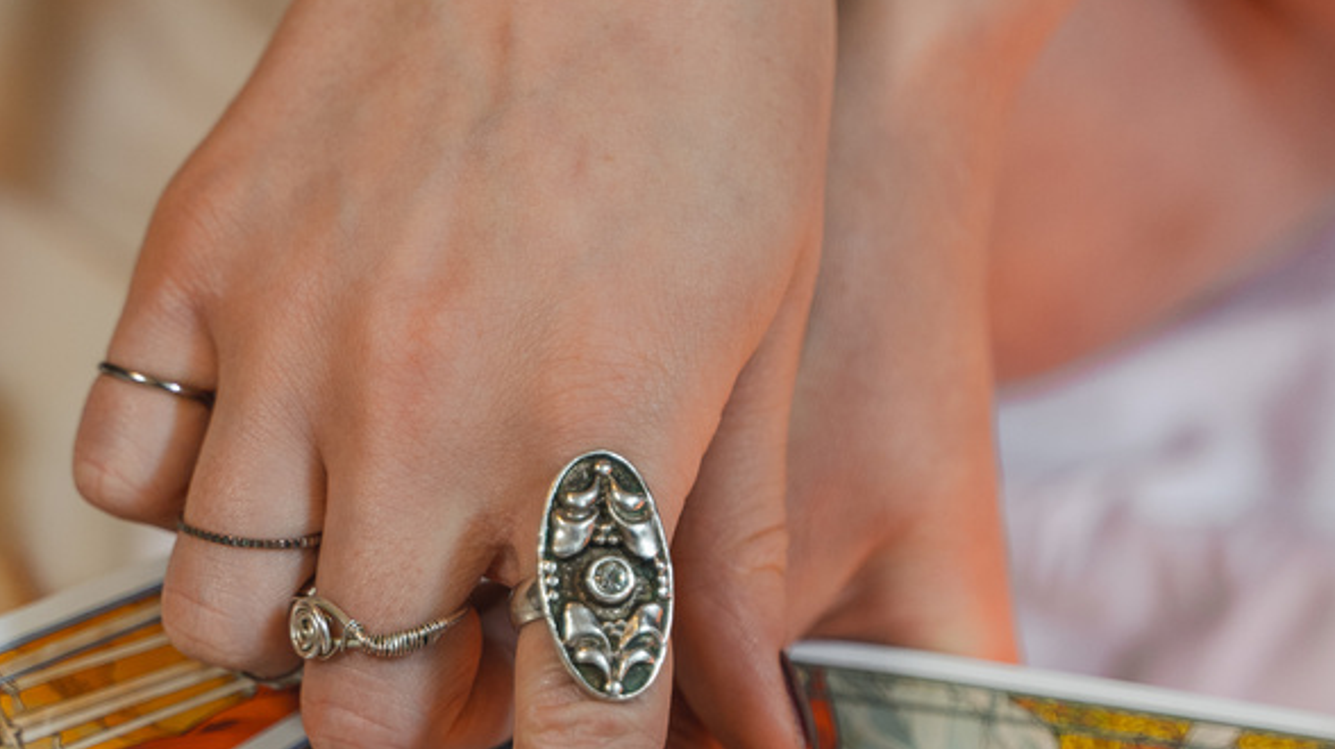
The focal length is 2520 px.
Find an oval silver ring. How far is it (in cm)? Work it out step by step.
Location: (602, 577)
Edges: (591, 450), (614, 700)
Size in pixels = sqrt((614 - 591)^2 + (700 - 450)^2) = 251 px
Real size: about 2.9 cm
Depth = focal length * real size / size in pixels = 2520 * 2.9 / 251 = 29.1 cm
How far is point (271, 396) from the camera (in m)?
0.309
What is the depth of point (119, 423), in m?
0.326
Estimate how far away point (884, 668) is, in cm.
37.0
